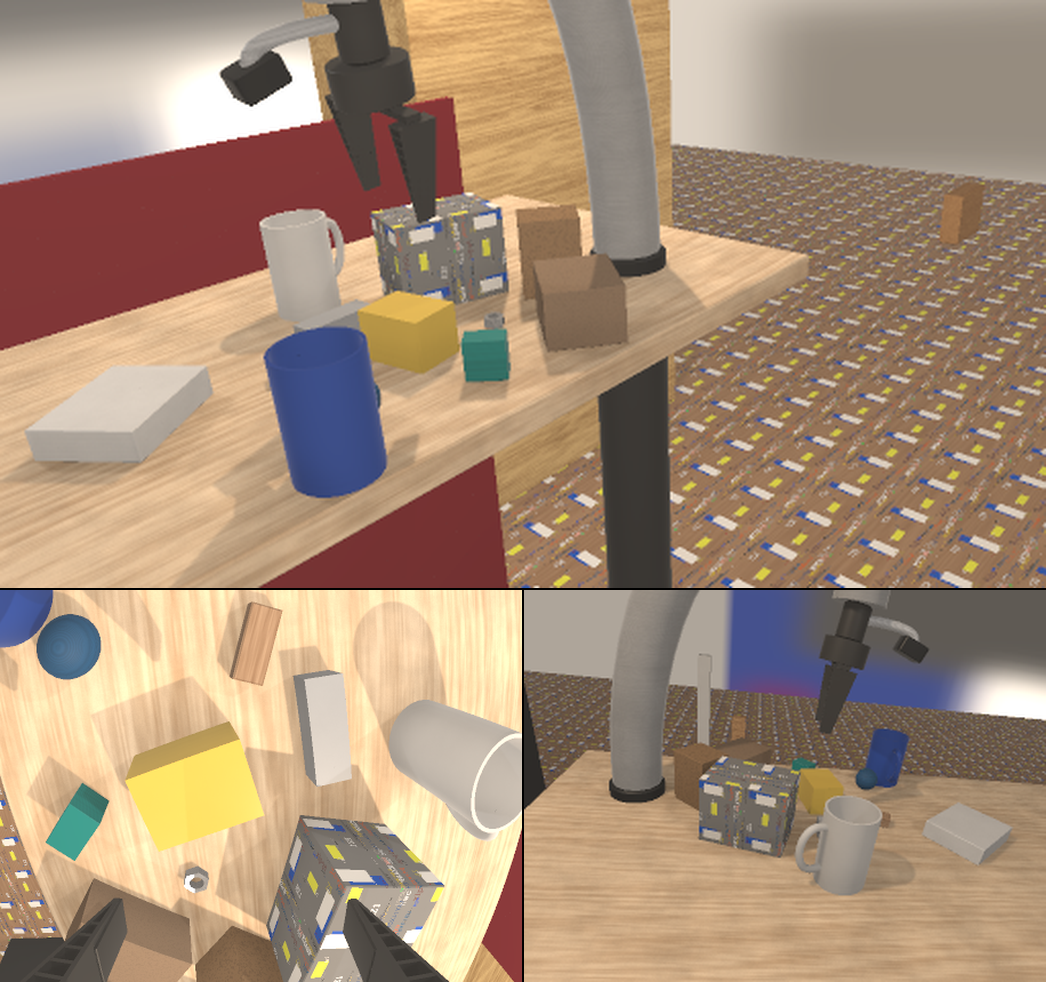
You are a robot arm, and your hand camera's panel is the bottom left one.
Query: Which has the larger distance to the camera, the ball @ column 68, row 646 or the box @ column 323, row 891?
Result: box
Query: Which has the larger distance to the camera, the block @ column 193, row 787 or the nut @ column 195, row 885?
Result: nut
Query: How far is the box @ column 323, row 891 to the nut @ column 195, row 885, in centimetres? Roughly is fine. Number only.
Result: 12
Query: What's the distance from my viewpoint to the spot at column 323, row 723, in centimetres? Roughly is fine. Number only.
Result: 25
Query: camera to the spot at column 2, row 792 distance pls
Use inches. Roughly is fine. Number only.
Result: 44
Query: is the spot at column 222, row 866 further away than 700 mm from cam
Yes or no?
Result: No
